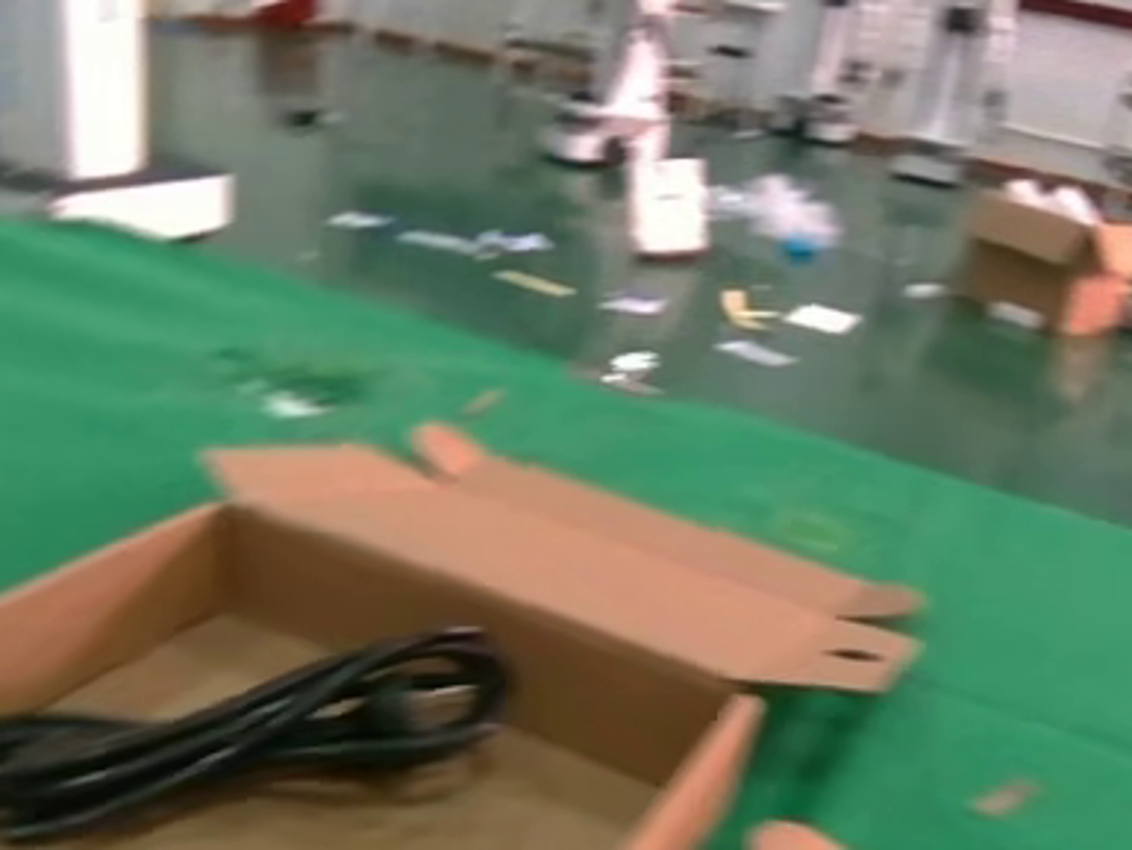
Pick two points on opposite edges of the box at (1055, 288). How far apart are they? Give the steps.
Actual span ≈ 39.0 cm
Endpoints: (1047, 327), (1071, 218)
Apparent span = √((1071 − 1047)² + (327 − 218)²) = 112 px
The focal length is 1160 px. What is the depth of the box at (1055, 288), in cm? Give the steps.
Depth = focal length × actual span ÷ apparent span = 1160 × 39.0 ÷ 112 = 403.9 cm
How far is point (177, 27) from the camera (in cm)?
685.7
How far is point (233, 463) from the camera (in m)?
0.524
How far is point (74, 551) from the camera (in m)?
0.521
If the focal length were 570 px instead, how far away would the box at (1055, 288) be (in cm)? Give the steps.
Depth = focal length × actual span ÷ apparent span = 570 × 39.0 ÷ 112 = 198.5 cm
